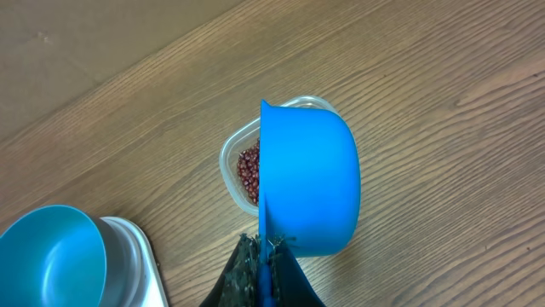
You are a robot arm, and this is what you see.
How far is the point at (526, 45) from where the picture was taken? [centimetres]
About 39.6 centimetres from the camera.
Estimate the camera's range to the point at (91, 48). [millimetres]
The camera is 469 millimetres from the point at (91, 48).
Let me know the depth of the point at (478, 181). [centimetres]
Around 35.0 centimetres.
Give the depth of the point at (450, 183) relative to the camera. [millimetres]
Somewhere near 354 millimetres.
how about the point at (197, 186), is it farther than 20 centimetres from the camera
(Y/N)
Y
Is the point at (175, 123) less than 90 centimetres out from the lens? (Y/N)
Y
